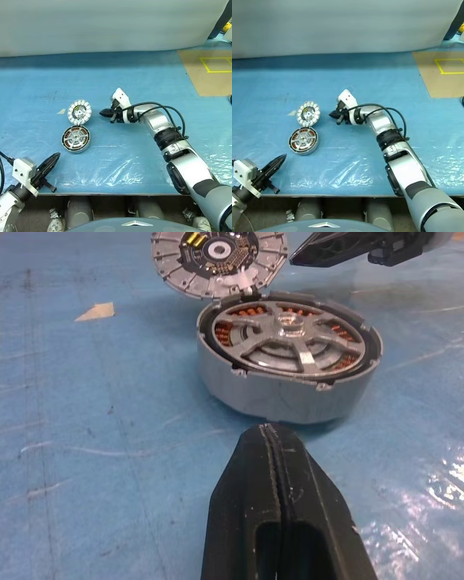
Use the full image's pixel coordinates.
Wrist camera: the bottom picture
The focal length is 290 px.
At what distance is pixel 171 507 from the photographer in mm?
111

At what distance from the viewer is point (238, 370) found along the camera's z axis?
128 mm

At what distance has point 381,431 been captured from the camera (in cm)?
14.7

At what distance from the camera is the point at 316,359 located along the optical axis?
140mm

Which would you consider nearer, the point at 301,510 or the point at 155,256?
the point at 301,510

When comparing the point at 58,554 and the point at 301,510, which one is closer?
the point at 301,510

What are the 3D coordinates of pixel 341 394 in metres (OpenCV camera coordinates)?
(0.049, -0.006, 0.129)

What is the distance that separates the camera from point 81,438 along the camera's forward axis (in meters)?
0.132

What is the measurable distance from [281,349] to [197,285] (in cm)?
8.1

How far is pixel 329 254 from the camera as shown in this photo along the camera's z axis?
22.6 cm

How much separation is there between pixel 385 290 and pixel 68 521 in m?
0.331

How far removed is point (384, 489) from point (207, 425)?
0.085 meters

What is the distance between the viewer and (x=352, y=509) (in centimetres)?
11.5

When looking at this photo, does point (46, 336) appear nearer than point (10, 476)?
No

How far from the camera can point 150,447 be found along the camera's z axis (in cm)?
13.1

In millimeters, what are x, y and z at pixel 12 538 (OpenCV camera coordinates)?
(-78, 46, 99)

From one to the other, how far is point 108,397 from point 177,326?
86 millimetres

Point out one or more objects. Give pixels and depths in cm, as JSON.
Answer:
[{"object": "spoked rotor", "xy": [289, 333], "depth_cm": 15.0}]
